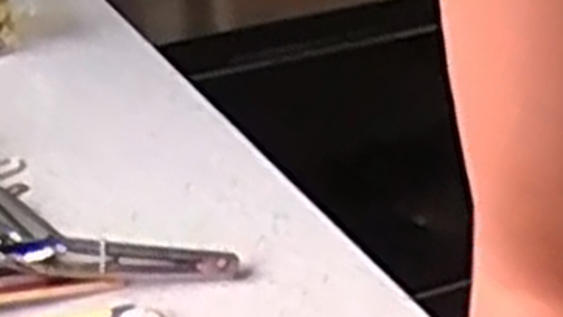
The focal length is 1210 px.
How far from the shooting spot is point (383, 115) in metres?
1.56

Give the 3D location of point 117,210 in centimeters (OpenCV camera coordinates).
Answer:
(-12.2, 3.9, 89.6)

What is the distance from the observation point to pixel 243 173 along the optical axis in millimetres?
925

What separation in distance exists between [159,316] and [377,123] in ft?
2.79

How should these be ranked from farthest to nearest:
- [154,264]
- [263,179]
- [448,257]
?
[448,257], [263,179], [154,264]

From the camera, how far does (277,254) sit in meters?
0.81

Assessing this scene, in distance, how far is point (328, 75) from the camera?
1534 mm

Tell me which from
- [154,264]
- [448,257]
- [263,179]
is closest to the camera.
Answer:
[154,264]

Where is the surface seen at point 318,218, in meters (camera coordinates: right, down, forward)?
(0.025, 0.042, 0.843)

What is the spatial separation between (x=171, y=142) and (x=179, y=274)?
21.6cm

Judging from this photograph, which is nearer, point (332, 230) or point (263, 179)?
point (332, 230)

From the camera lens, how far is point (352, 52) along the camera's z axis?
1564 millimetres

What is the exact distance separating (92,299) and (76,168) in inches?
8.53

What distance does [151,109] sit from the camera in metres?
1.04

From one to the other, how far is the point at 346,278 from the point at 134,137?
0.31 metres

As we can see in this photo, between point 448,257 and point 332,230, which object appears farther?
point 448,257

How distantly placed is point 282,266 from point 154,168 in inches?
7.61

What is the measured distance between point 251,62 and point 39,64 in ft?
1.09

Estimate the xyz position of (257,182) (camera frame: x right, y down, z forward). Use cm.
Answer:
(-1.8, 1.8, 91.2)

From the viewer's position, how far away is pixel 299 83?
151.0 cm

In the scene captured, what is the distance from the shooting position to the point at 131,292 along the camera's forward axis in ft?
2.54

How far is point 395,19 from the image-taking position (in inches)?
63.81

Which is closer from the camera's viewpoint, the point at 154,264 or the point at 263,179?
the point at 154,264
